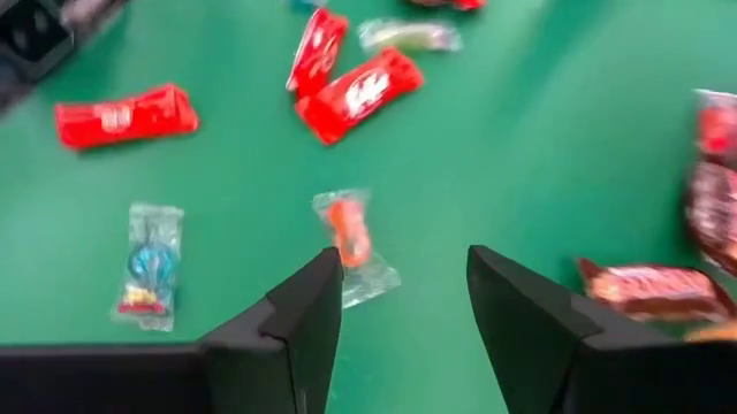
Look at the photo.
[request] how far the red-wrapped candy bar seen at 653,292 from gripper fingers
Report lengths in cm. No need to be exact.
[reply] Around 21 cm
[request] how far the red candy seen at 387,76 from gripper fingers
Report lengths in cm. No need to be exact.
[reply] Around 20 cm
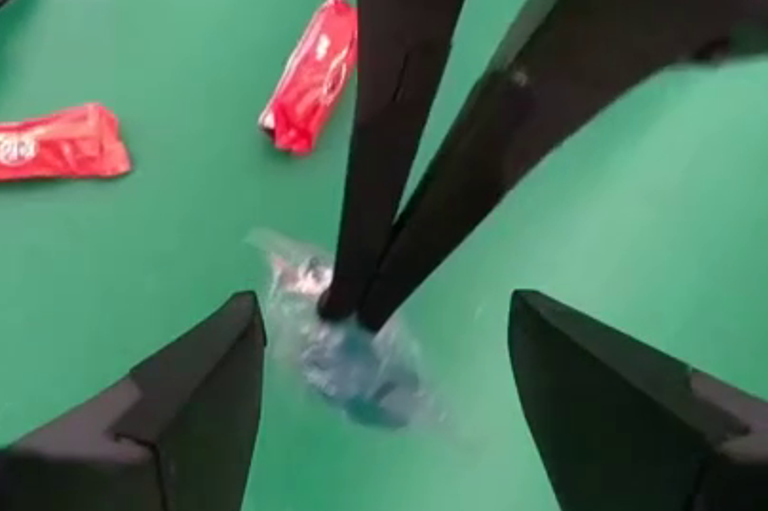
[request] how far the red-wrapped candy seen at 57,145 from gripper fingers
Report lengths in cm. No need to be exact.
[reply] Around 23 cm
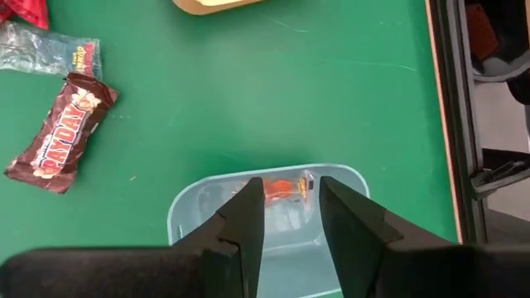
[request] how far the brown PayDay bar seen at 43,168 from gripper fingers
Report lengths in cm. No need to be exact.
[reply] Around 21 cm
